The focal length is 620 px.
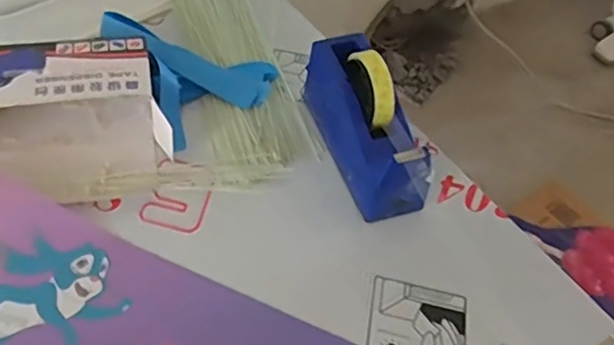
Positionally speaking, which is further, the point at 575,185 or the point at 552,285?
the point at 575,185

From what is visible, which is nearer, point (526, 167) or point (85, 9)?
point (85, 9)

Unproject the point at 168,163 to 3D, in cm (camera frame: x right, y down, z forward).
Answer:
(-16.0, -1.0, 70.1)

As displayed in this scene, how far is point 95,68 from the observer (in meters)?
0.68

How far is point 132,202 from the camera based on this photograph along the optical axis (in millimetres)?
660

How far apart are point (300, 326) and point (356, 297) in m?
0.06

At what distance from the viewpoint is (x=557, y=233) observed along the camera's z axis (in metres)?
1.06

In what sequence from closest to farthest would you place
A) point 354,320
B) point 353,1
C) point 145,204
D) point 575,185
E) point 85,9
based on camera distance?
point 354,320 → point 145,204 → point 85,9 → point 353,1 → point 575,185

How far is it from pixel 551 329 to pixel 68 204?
504 mm

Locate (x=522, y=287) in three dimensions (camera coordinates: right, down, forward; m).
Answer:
(0.213, 0.114, 0.639)

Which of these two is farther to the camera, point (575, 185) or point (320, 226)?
point (575, 185)

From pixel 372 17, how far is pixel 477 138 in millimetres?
356

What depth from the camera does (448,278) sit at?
0.64m

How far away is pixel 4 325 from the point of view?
56.0cm

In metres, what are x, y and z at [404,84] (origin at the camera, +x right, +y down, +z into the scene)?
(0.217, -0.198, 1.414)

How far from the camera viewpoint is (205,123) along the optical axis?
735 millimetres

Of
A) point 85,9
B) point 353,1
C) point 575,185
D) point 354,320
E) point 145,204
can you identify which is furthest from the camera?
point 575,185

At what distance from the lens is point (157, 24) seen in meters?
0.84

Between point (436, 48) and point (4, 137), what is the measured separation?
115.9 cm

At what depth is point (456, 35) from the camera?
1.56 meters

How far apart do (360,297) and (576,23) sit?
3.905ft

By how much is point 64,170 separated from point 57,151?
0.089 ft

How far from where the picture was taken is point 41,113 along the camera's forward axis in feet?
2.39
